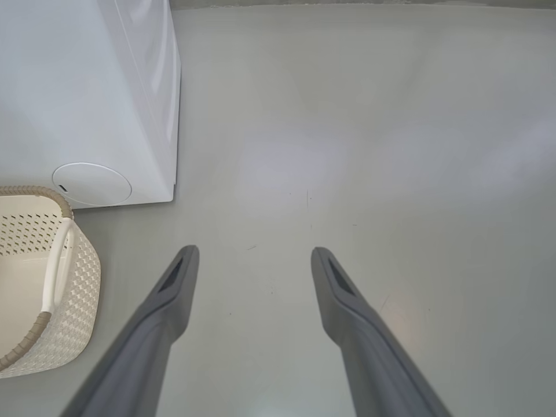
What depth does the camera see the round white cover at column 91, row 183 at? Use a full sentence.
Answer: The range from the camera to the round white cover at column 91, row 183 is 36.3 centimeters.
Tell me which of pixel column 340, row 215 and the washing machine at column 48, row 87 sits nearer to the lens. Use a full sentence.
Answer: Weighing pixel column 340, row 215 against the washing machine at column 48, row 87 for camera distance, the nearer is the washing machine at column 48, row 87.
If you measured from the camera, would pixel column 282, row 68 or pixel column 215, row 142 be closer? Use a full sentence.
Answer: Of the two, pixel column 282, row 68 and pixel column 215, row 142, the one nearest the camera is pixel column 215, row 142.
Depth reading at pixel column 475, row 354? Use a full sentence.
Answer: Seen from the camera, pixel column 475, row 354 lies at a depth of 36.2 centimeters.
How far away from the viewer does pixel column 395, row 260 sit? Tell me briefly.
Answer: Pixel column 395, row 260 sits 42.1 centimeters from the camera.
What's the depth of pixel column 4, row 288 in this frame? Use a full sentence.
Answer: The image puts pixel column 4, row 288 at a depth of 35.5 centimeters.
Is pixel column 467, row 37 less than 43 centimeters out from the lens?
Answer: no
